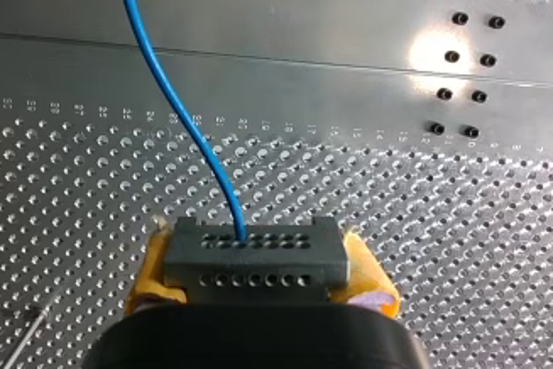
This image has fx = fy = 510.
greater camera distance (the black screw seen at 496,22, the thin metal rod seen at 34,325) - the thin metal rod
